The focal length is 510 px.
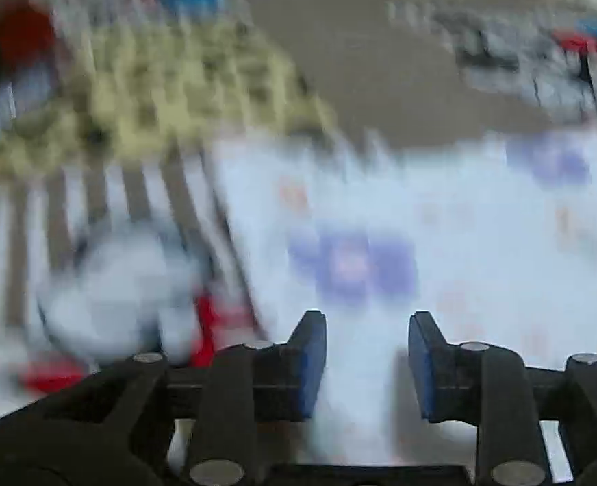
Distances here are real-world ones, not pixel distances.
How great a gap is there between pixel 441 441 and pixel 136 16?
560 mm

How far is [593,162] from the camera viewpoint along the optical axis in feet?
0.93

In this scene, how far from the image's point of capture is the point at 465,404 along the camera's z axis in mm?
98

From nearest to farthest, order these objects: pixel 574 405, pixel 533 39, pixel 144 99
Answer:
pixel 574 405
pixel 144 99
pixel 533 39

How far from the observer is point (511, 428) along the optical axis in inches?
2.75

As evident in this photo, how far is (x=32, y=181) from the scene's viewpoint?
10.96 inches

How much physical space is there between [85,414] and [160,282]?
0.14m

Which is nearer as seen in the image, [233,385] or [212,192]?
[233,385]

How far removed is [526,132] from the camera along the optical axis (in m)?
0.34

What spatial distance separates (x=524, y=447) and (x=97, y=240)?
22.2cm

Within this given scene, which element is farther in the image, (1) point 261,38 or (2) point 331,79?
(1) point 261,38

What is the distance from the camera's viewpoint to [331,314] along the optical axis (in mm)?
189

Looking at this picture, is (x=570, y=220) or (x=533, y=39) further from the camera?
(x=533, y=39)

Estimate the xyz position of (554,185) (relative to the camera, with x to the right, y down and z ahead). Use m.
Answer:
(0.145, -0.032, 0.263)

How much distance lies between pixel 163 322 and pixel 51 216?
102mm

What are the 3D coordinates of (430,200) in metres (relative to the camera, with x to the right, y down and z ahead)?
(0.066, -0.021, 0.248)

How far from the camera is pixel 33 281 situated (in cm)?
21.8

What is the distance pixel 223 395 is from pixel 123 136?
0.27m

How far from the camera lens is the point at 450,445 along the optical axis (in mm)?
152

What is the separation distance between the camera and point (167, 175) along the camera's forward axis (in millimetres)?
283

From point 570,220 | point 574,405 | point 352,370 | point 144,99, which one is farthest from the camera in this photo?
point 144,99

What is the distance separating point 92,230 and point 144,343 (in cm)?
7.9

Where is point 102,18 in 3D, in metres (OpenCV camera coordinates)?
(-0.242, -0.258, 0.536)
